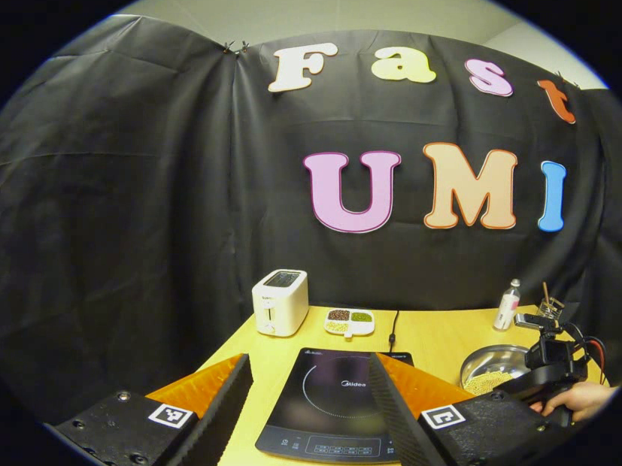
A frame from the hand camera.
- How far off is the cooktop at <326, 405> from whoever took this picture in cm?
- 32.0 centimetres
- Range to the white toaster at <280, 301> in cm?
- 60.8 centimetres
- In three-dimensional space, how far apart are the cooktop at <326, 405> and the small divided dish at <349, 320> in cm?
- 40.5 centimetres
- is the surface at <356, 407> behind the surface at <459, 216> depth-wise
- no
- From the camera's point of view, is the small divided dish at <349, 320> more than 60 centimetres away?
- yes
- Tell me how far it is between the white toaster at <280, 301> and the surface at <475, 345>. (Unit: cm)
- 59.6 centimetres
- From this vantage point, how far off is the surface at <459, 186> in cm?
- 66.0 centimetres
